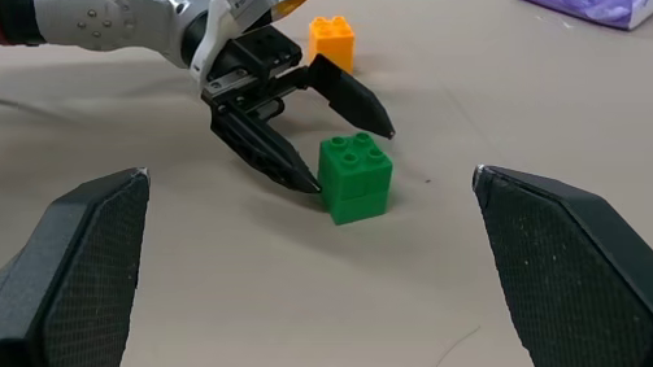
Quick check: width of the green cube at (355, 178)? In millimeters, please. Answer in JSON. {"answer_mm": 42}
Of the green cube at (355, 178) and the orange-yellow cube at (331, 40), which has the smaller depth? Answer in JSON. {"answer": "green cube"}
